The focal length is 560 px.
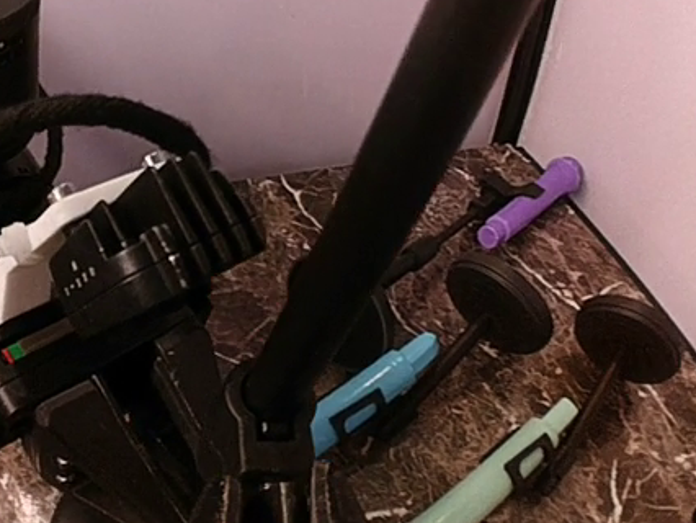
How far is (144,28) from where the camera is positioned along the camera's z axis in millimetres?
529

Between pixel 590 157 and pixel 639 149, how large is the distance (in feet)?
0.290

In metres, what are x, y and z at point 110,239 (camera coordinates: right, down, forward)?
(-0.045, -0.004, 0.099)

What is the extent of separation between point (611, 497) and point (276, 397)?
44.2 centimetres

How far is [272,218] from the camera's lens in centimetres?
62.0

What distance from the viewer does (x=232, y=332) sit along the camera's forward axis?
50.3cm

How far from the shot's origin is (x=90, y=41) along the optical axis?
51.4cm

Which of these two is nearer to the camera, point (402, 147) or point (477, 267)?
point (402, 147)

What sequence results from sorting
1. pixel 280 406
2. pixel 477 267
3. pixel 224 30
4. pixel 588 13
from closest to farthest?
pixel 280 406, pixel 477 267, pixel 224 30, pixel 588 13

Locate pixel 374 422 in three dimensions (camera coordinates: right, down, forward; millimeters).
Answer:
(23, 125, 424)

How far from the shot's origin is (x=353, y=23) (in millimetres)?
623

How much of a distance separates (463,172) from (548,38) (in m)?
0.230

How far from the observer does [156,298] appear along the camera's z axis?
0.095m

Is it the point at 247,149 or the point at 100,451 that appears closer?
the point at 100,451

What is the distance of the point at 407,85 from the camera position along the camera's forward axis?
0.063 metres

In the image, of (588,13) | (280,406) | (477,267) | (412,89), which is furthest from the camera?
(588,13)

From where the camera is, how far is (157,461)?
15.4 cm

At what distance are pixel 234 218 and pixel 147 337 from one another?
7.5cm

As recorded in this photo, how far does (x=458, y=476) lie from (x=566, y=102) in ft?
1.697

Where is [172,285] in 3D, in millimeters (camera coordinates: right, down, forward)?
(-31, 4, 96)

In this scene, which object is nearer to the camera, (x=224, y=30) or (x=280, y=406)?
(x=280, y=406)

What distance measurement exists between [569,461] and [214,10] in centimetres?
55.6

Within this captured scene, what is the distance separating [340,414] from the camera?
396mm
